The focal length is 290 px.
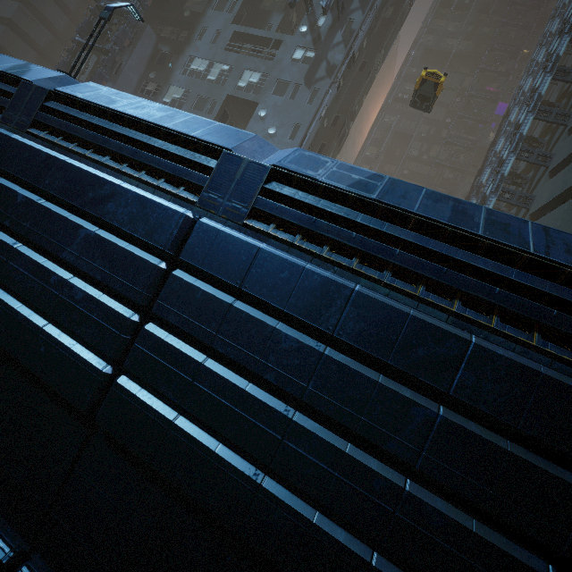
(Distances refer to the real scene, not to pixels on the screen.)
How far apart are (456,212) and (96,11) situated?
1385 inches

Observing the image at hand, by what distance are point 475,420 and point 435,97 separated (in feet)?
72.9

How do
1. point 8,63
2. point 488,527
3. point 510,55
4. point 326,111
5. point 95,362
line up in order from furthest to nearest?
1. point 510,55
2. point 326,111
3. point 8,63
4. point 95,362
5. point 488,527

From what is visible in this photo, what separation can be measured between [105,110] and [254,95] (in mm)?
19391

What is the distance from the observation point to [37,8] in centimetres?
3241

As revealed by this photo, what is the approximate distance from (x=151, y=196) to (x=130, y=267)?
50.7 inches

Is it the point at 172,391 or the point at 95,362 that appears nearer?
the point at 172,391

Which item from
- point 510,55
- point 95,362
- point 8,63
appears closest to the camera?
point 95,362

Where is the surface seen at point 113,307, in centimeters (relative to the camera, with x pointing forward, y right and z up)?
(468, -281, -36)

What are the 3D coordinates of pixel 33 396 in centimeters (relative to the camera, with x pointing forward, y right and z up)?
(499, -441, -193)

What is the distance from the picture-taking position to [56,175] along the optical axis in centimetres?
547

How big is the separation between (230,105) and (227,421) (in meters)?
26.0

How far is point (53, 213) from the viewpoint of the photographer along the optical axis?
17.5 ft

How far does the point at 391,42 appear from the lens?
2966 centimetres

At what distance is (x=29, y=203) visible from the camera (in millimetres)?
5508

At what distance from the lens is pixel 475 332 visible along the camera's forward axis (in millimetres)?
3807

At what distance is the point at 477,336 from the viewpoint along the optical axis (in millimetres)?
3793

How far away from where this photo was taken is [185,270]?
4.73 m

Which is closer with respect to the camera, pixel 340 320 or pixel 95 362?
pixel 340 320

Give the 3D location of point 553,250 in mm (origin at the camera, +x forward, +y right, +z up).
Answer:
(3969, 3715, 490)

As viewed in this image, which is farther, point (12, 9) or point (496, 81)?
point (496, 81)

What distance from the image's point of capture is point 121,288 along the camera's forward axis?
15.4 feet

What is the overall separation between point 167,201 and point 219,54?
2595 cm
